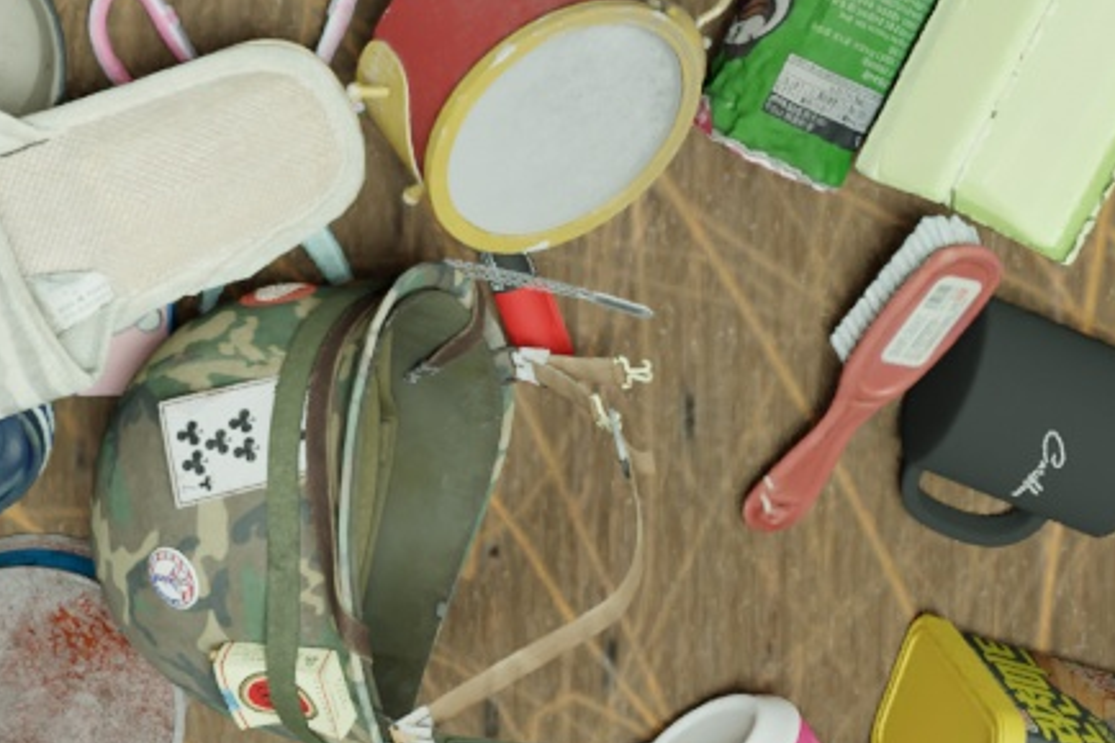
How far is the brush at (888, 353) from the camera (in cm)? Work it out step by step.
Edge pixels: (976, 233), (746, 523)
Physical span across the view ≈ 15.6 cm
Span in the image = √((976 − 746)² + (523 − 233)²) = 370 px
Focal length ≈ 2360 px
Depth = focal length × physical span / span in the image = 2360 × 15.6 / 370 = 99.5 cm
